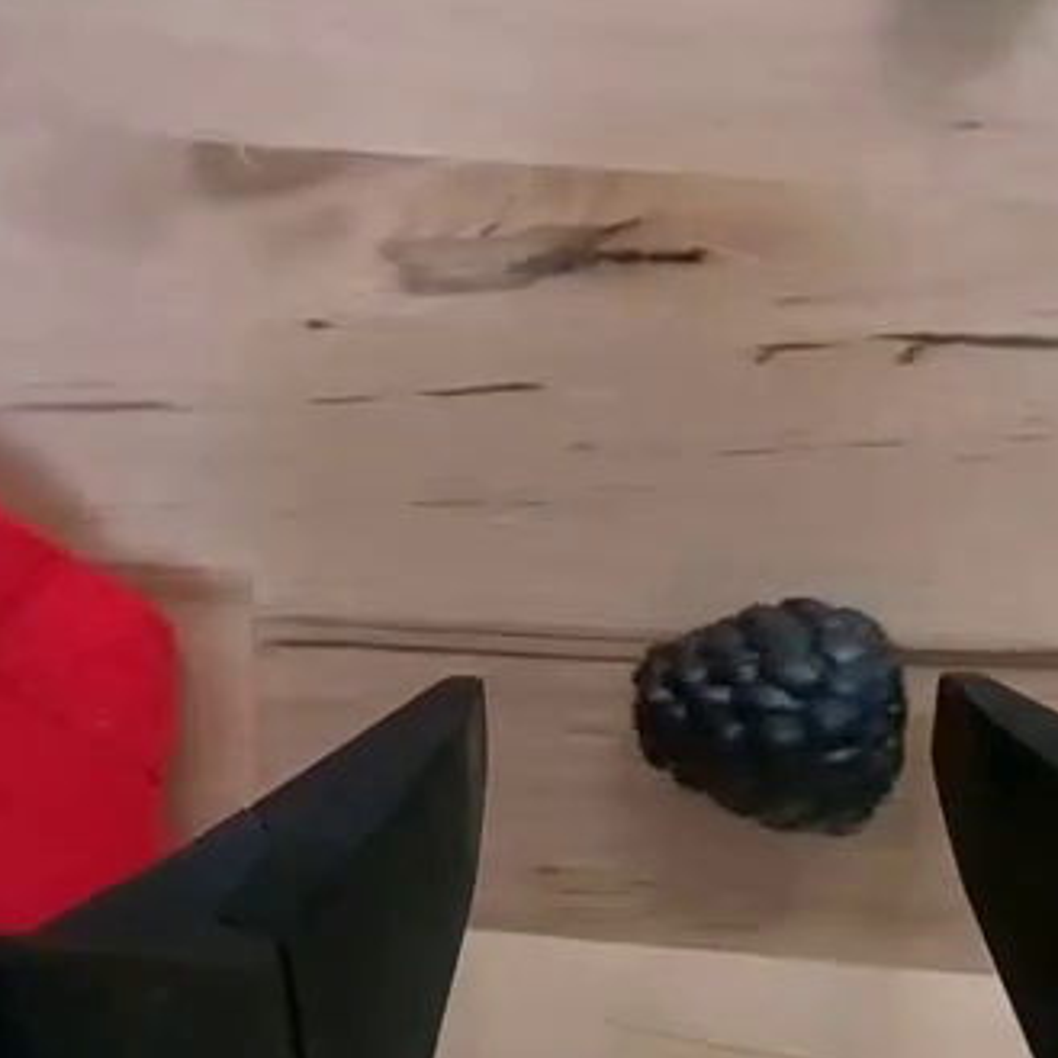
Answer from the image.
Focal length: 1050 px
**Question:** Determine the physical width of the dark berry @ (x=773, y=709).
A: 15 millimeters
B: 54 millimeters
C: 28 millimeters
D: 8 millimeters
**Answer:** C

